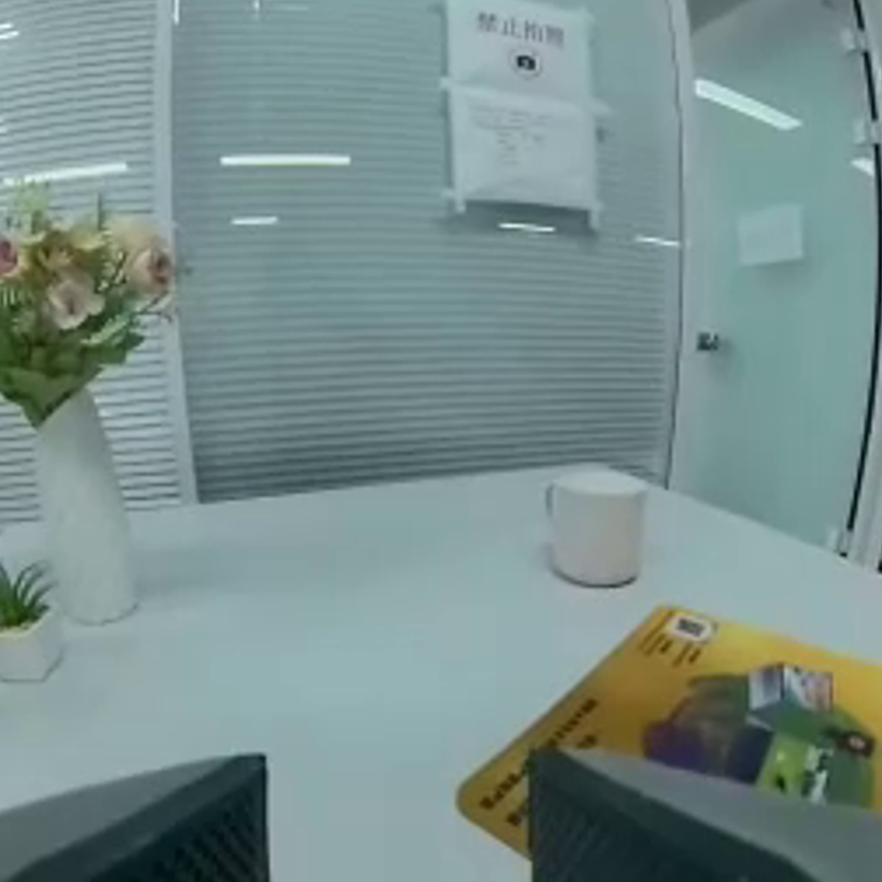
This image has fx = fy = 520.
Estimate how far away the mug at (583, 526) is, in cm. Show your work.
Physical size ≈ 8.9 cm
Edges: (547, 526), (645, 526)
Size in the image = 645 - 547 = 98 px
Depth = focal length × physical size / size in the image = 520 × 8.9 / 98 = 47.2 cm
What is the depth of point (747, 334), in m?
1.833
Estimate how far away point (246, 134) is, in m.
0.793
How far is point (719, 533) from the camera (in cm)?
57.1
